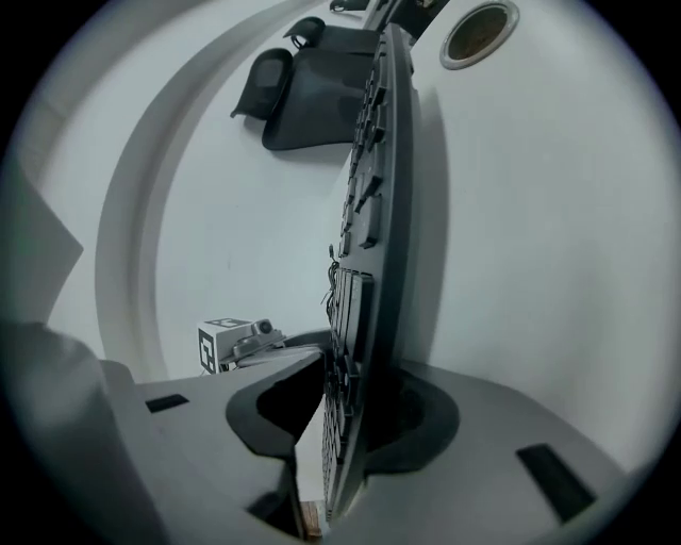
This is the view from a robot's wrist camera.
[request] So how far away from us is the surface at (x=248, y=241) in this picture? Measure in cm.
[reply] 45.2
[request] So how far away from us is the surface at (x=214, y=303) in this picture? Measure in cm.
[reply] 42.3
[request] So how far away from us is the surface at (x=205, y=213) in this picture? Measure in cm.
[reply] 40.9
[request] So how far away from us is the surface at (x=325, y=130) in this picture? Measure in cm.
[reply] 42.2
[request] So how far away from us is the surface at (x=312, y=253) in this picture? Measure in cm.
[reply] 50.9
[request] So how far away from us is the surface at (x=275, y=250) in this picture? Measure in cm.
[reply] 47.6
